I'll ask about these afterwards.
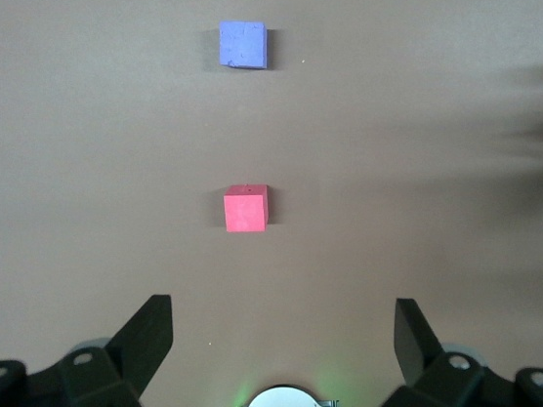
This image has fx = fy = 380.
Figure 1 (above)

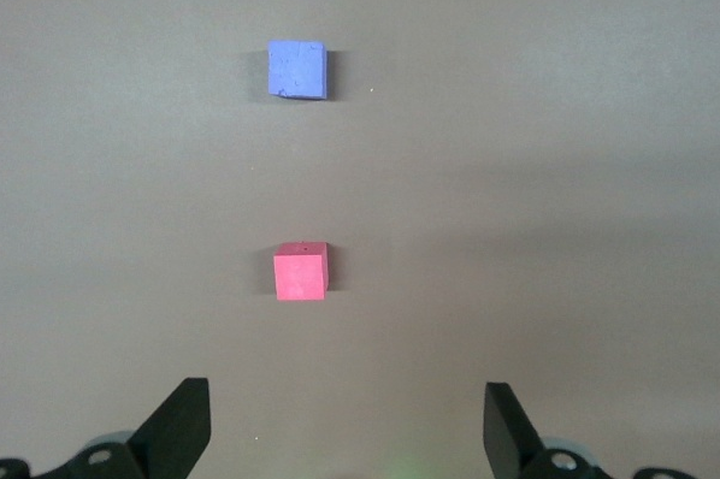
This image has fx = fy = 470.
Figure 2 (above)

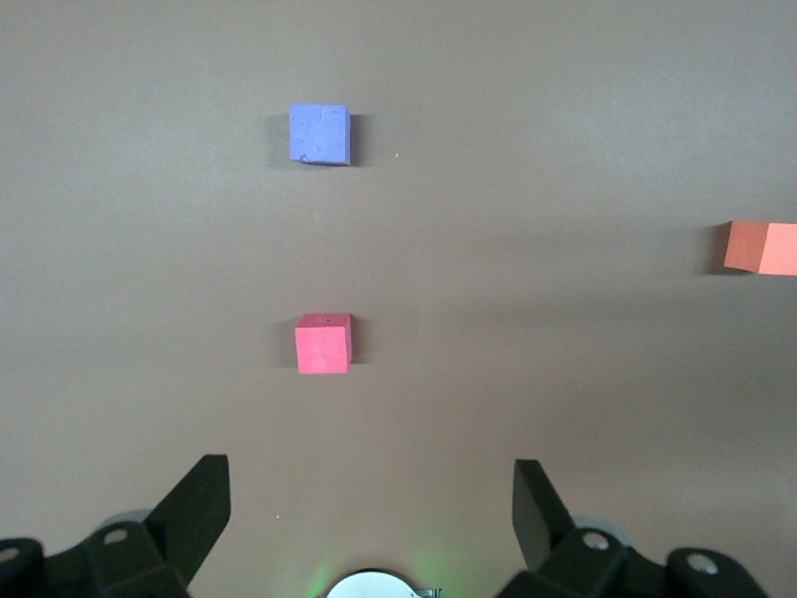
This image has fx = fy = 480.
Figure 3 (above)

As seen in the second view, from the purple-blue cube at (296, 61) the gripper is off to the right.
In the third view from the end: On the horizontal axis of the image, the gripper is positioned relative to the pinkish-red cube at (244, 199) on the right.
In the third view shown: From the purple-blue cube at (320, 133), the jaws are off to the right as seen in the photo.
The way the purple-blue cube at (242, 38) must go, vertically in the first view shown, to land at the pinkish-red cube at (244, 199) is down.
